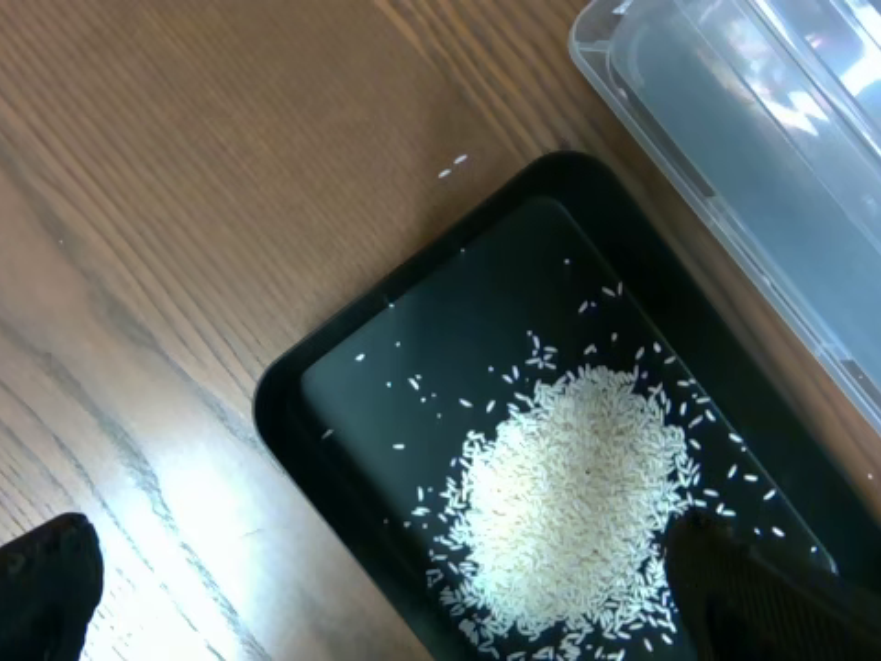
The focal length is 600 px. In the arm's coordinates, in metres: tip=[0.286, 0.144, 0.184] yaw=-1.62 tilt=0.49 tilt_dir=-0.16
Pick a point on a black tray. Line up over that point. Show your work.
Black tray: pixel (555, 239)
Spot straight below the gripper: (352, 415)
Error right in the picture ≈ 0.098 m
Error up in the picture ≈ 0.087 m
Picture right, in the arm's axes = (cos(yaw), sin(yaw)) = (cos(-1.62), sin(-1.62)) = (-0.049, -0.999)
Picture up, in the arm's axes = (-sin(yaw), cos(yaw)) = (0.999, -0.049)
Move = error right × picture right + error up × picture up = 0.098 × (-0.049, -0.999) + 0.087 × (0.999, -0.049) = (0.082, -0.102) m
New position = tip + move = (0.286, 0.144) + (0.082, -0.102) = (0.368, 0.042) m
Distance to move = √(0.082² + (-0.102)²) = 0.131 m
Lined up to begin with (within 0.02 m)? 0.131 ≥ 0.02, so no
